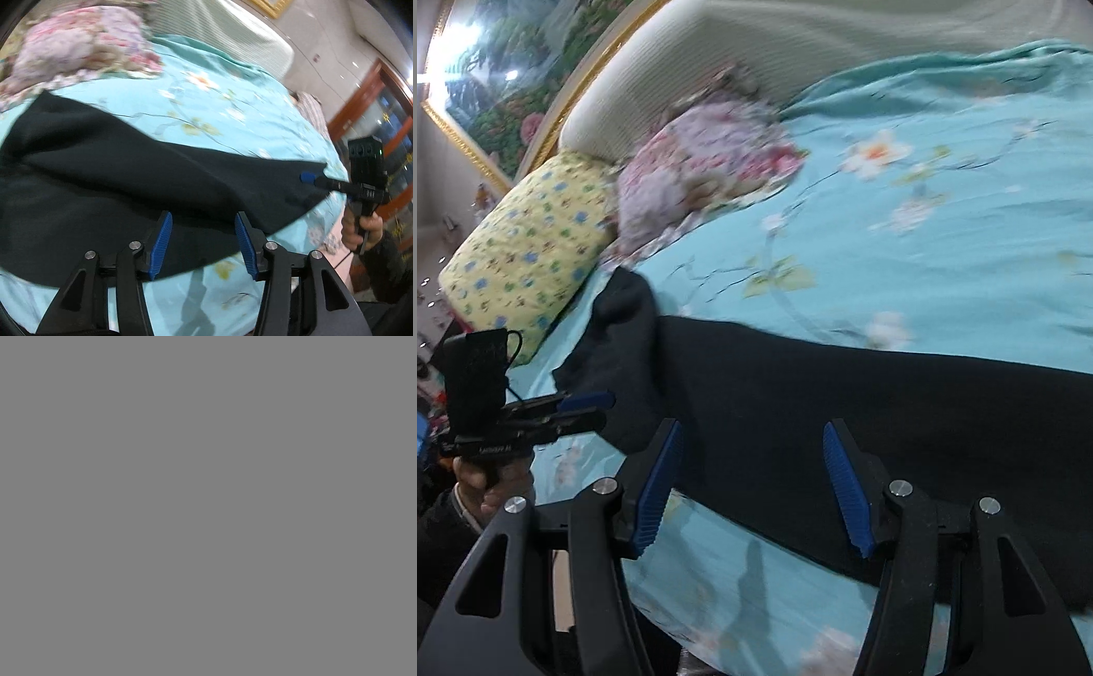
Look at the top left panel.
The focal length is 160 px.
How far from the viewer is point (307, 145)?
0.46 m

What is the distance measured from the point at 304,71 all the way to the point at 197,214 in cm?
176.8

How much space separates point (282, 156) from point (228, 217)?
22.8 centimetres

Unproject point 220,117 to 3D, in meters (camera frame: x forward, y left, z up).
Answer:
(0.321, -0.035, 0.112)

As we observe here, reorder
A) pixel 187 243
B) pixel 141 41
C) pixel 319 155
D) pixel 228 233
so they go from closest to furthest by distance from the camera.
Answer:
pixel 187 243, pixel 228 233, pixel 141 41, pixel 319 155

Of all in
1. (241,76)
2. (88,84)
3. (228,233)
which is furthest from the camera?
(241,76)

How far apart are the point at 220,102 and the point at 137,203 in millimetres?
317

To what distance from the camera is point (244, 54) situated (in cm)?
55.9

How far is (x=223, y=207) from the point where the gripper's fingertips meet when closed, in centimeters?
4.0

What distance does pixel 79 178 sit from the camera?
12.2cm

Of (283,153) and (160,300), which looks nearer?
(160,300)

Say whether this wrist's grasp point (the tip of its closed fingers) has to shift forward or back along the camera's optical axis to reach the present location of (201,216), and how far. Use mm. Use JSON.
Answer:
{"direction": "forward", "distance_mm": 35}

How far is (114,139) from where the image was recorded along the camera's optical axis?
5.92 inches

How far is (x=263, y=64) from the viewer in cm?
65.3

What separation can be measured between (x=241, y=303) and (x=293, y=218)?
0.16 meters

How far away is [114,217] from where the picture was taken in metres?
0.13

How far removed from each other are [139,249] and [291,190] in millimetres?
267

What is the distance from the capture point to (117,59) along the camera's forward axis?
256mm

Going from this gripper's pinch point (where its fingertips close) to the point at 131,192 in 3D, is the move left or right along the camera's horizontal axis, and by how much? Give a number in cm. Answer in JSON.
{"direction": "left", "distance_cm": 6.8}

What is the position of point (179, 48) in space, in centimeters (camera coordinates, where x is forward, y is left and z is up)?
(38.8, 7.6, 38.5)

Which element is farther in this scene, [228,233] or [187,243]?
[228,233]

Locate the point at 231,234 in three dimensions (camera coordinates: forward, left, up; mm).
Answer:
(172, -32, -73)

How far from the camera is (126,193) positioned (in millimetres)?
139

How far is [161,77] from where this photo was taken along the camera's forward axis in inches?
13.11

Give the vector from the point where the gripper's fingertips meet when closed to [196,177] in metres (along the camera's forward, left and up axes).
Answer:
(0.027, 0.007, 0.028)

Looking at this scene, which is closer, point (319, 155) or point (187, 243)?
point (187, 243)

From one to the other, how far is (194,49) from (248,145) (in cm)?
38.4
